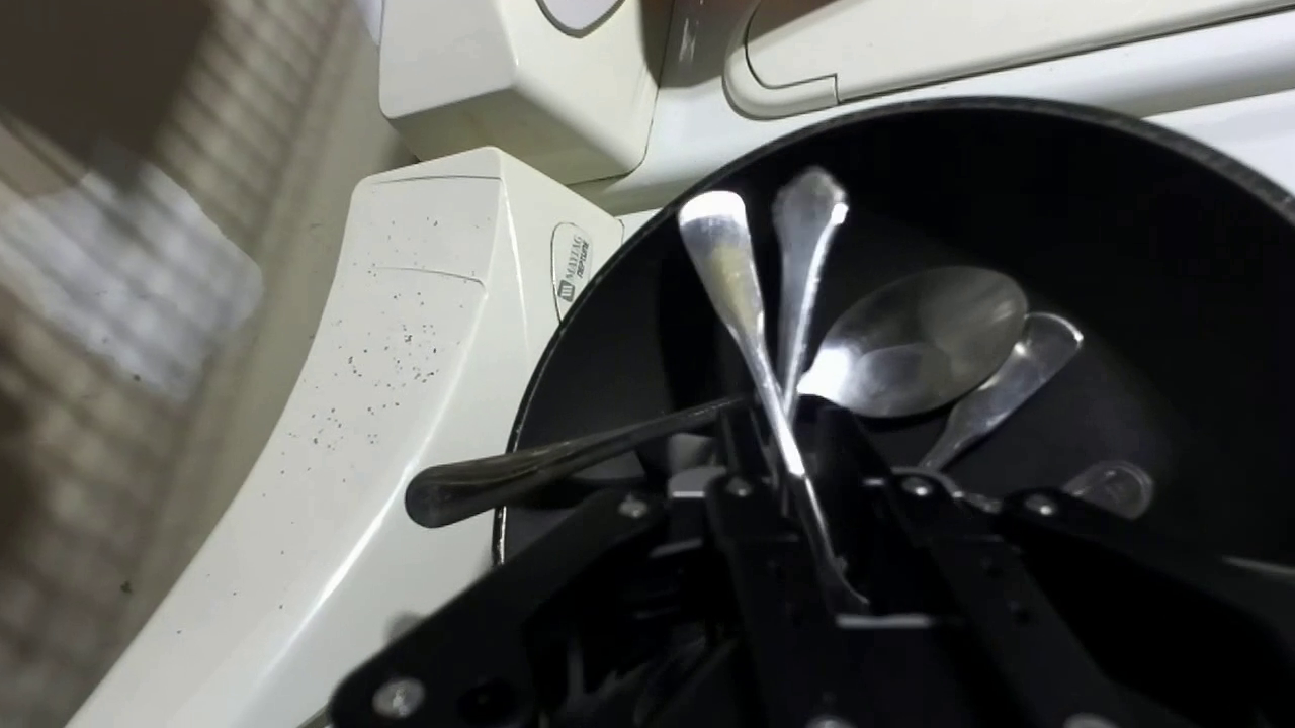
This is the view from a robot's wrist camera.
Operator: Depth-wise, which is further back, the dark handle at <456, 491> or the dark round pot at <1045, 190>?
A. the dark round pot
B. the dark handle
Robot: B
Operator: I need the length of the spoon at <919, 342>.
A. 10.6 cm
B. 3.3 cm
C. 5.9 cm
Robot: C
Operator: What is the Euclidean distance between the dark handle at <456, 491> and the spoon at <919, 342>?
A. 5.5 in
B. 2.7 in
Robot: A
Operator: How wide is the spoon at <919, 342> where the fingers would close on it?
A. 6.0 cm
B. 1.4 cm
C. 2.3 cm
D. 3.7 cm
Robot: D
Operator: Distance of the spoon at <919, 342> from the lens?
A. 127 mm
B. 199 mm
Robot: B
